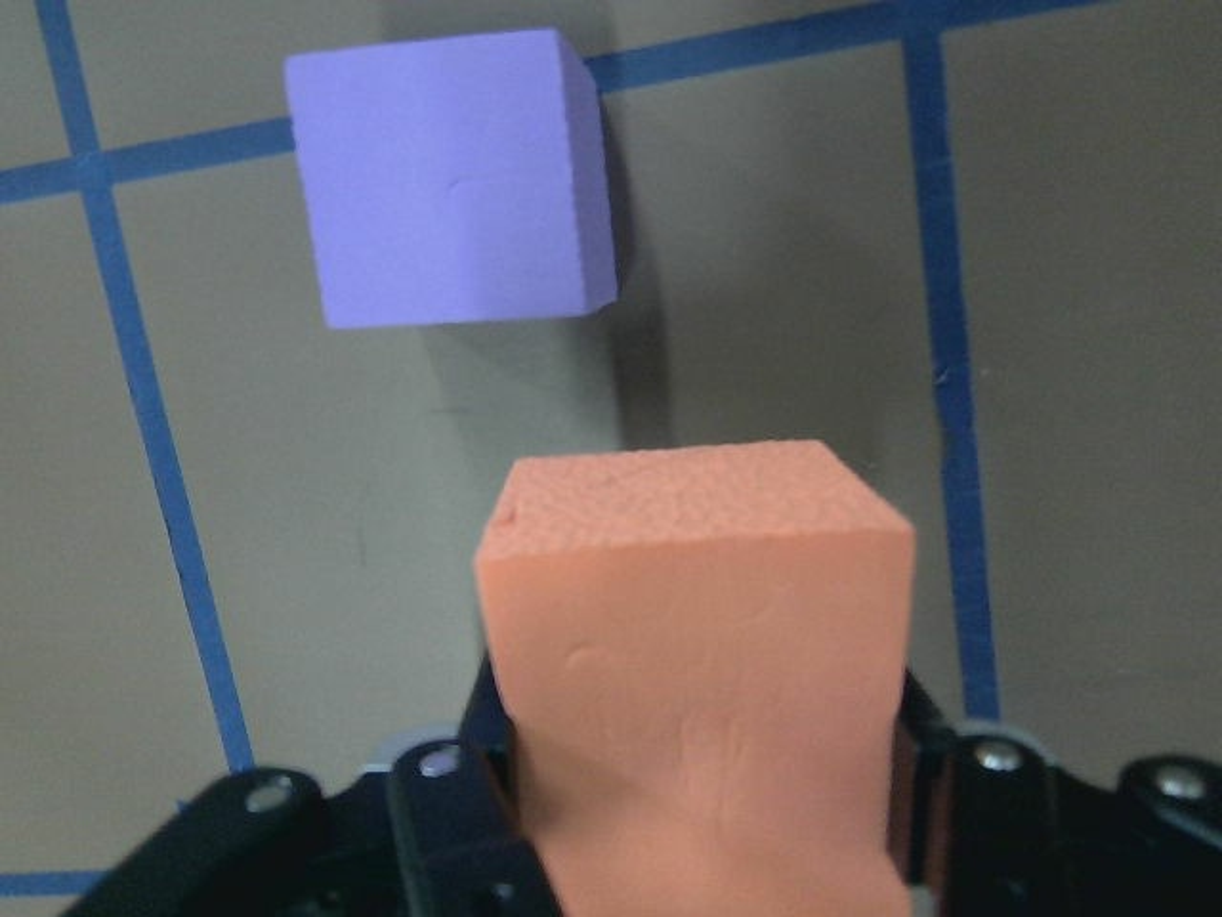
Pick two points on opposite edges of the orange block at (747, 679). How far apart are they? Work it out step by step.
Physical span ≈ 5.5 cm
Endpoints: (499, 679), (902, 679)
Span in pixels = 902 - 499 = 403 px
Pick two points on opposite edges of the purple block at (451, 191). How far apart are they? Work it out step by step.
Physical span ≈ 5.9 cm
Endpoints: (437, 40), (465, 322)
Span in pixels = √((465 - 437)² + (322 - 40)²) = 283 px
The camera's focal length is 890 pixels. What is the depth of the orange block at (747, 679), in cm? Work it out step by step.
Depth = focal length · physical span / span in pixels = 890 · 5.5 / 403 = 12.1 cm
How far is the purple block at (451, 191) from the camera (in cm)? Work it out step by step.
Depth = focal length · physical span / span in pixels = 890 · 5.9 / 283 = 18.6 cm
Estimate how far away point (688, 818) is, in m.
0.129
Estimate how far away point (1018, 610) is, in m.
0.260
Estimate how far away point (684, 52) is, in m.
0.239
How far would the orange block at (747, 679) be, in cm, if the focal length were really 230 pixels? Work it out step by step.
Depth = focal length · physical span / span in pixels = 230 · 5.5 / 403 = 3.1 cm
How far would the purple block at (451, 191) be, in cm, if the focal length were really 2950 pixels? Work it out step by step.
Depth = focal length · physical span / span in pixels = 2950 · 5.9 / 283 = 61.5 cm
